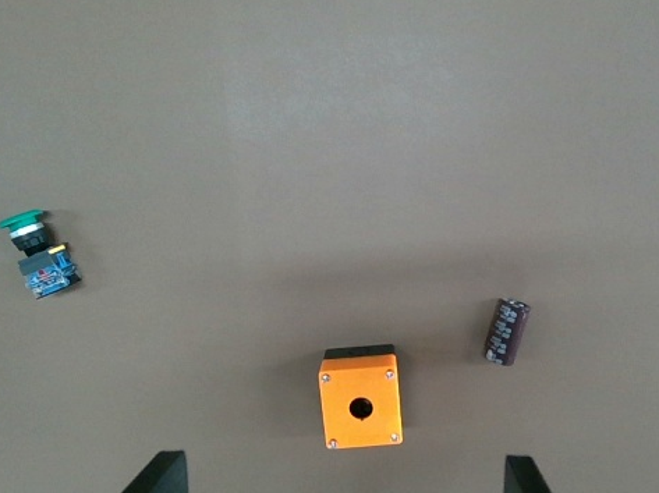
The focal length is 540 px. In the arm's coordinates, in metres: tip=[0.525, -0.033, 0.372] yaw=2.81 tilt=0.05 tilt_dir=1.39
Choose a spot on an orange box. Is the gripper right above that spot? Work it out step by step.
Orange box: pixel (357, 375)
Spot straight below the gripper: (369, 269)
Error right in the picture ≈ -0.011 m
Error up in the picture ≈ -0.088 m
Picture right, in the arm's axes = (cos(yaw), sin(yaw)) = (cos(2.81), sin(2.81)) = (-0.946, 0.326)
Picture up, in the arm's axes = (-sin(yaw), cos(yaw)) = (-0.326, -0.946)
Move = error right × picture right + error up × picture up = -0.011 × (-0.946, 0.326) + (-0.088) × (-0.326, -0.946) = (0.039, 0.080) m
Target = tip + move = (0.525, -0.033) + (0.039, 0.080) = (0.564, 0.047) m
Distance to move = √(0.039² + 0.080²) = 0.089 m
Lined up (within 0.02 m)? 0.089 ≥ 0.02, so no
